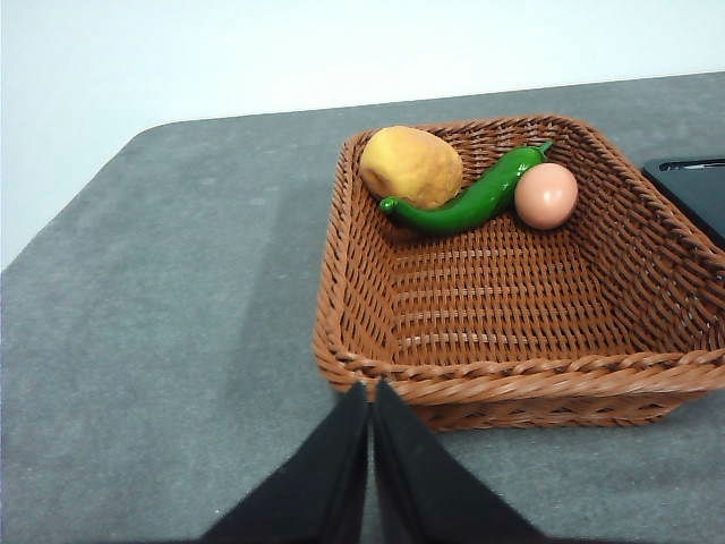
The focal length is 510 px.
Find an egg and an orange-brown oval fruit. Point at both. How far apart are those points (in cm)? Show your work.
Egg: at (547, 196), depth ~ 35.4 cm
Orange-brown oval fruit: at (412, 164), depth ~ 34.6 cm
Gap across the image ~ 9.5 cm
Depth gap = 35.4 - 34.6 = 0.8 cm
Distance = sqrt(gap across the image**2 + depth gap**2) = sqrt(9.5**2 + 0.8**2) = 9.5 cm
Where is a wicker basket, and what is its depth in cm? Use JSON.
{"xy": [511, 379], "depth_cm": 19.6}
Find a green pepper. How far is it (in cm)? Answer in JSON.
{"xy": [470, 203], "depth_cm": 37.1}
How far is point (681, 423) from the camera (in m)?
0.25
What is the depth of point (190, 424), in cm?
27.0
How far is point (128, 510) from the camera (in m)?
0.23
